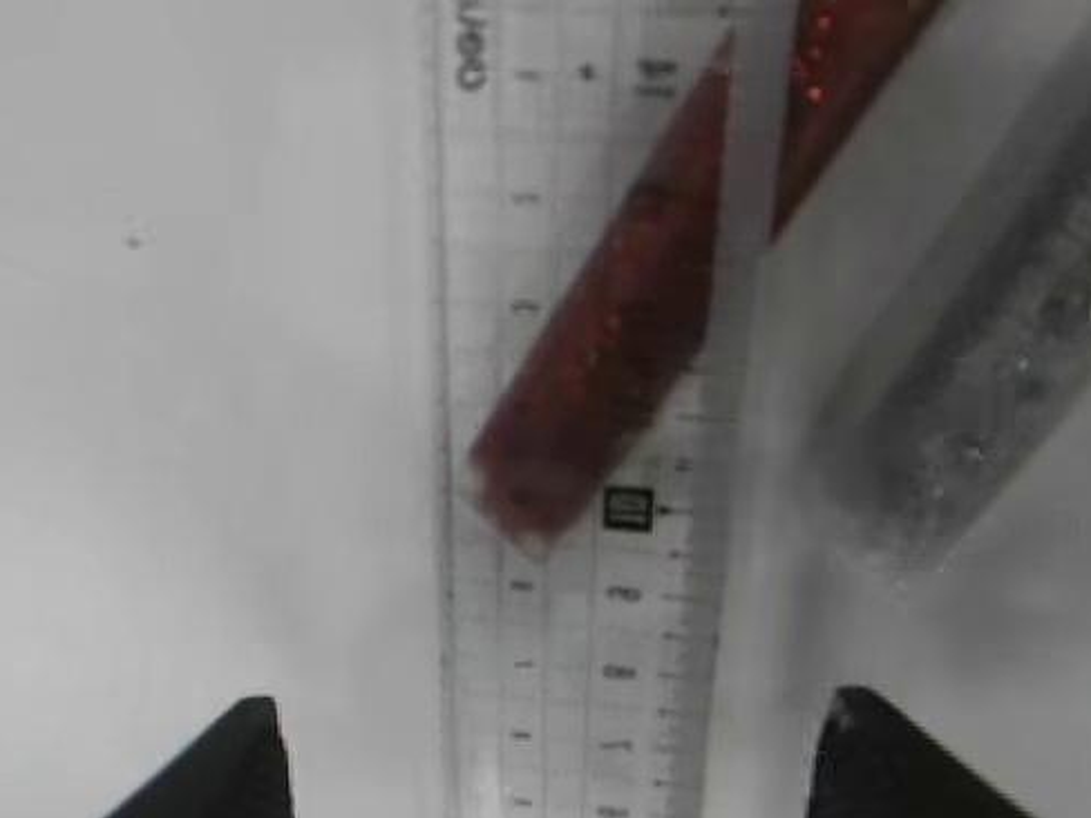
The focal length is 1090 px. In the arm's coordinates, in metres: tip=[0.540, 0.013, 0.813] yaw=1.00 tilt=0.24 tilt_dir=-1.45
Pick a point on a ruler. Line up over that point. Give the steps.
Ruler: pixel (577, 624)
Where the gripper would land: (546, 717)
Gap right in the image ≈ 0.004 m
Gap up in the image ≈ 0.012 m
Image right, in the arm's axes = (cos(yaw), sin(yaw)) = (cos(1.00), sin(1.00)) = (0.540, 0.841)
Image up, in the arm's axes = (-sin(yaw), cos(yaw)) = (-0.841, 0.540)
Move = gap right × image right + gap up × image up = 0.004 × (0.540, 0.841) + 0.012 × (-0.841, 0.540) = (-0.008, 0.010) m
Goal = tip + move = (0.540, 0.013) + (-0.008, 0.010) = (0.532, 0.023) m
Length of the move = √((-0.008)² + 0.010²) = 0.013 m
Lined up already (within 0.02 m)? 0.013 < 0.02, so yes
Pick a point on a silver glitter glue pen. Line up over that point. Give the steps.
Silver glitter glue pen: pixel (949, 392)
Where the gripper would land: (546, 717)
Gap right in the image ≈ 0.037 m
Gap up in the image ≈ 0.039 m
Image right, in the arm's axes = (cos(yaw), sin(yaw)) = (cos(1.00), sin(1.00)) = (0.540, 0.841)
Image up, in the arm's axes = (-sin(yaw), cos(yaw)) = (-0.841, 0.540)
Move = gap right × image right + gap up × image up = 0.037 × (0.540, 0.841) + 0.039 × (-0.841, 0.540) = (-0.013, 0.052) m
Goal = tip + move = (0.540, 0.013) + (-0.013, 0.052) = (0.527, 0.065) m
Length of the move = √((-0.013)² + 0.052²) = 0.054 m
Lined up already (within 0.02 m)? 0.054 ≥ 0.02, so no
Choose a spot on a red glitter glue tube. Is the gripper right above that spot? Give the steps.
Red glitter glue tube: pixel (622, 336)
Where the gripper would land: (546, 717)
Gap right in the image ≈ 0.006 m
Gap up in the image ≈ 0.044 m
Image right, in the arm's axes = (cos(yaw), sin(yaw)) = (cos(1.00), sin(1.00)) = (0.540, 0.841)
Image up, in the arm's axes = (-sin(yaw), cos(yaw)) = (-0.841, 0.540)
Move = gap right × image right + gap up × image up = 0.006 × (0.540, 0.841) + 0.044 × (-0.841, 0.540) = (-0.034, 0.029) m
Goal = tip + move = (0.540, 0.013) + (-0.034, 0.029) = (0.506, 0.042) m
Length of the move = √((-0.034)² + 0.029²) = 0.045 m
Lined up (within 0.02 m)? 0.045 ≥ 0.02, so no
